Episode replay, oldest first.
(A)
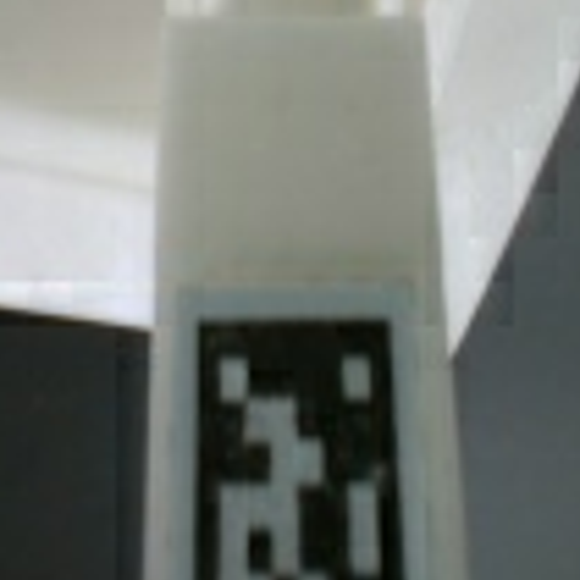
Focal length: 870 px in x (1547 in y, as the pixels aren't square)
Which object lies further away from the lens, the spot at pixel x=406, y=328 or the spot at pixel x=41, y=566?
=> the spot at pixel x=41, y=566
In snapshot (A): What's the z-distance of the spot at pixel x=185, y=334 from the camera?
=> 7.5 centimeters
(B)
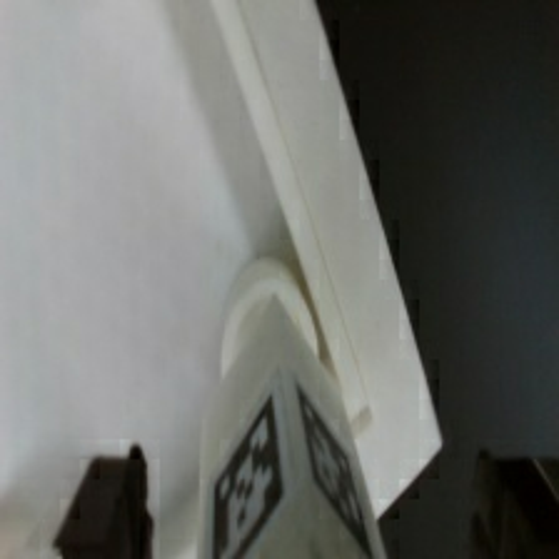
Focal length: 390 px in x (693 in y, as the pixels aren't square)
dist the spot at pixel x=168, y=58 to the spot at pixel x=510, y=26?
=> 13.2 centimeters
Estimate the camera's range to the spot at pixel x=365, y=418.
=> 13.6 centimeters
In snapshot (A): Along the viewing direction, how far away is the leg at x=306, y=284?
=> 7.7 centimeters
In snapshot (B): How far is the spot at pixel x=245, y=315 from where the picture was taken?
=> 12.7 centimeters
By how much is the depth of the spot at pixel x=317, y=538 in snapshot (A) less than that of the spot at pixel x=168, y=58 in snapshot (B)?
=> 6.8 centimeters
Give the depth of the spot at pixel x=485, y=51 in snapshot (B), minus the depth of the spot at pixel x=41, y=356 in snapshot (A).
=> -4.4 centimeters
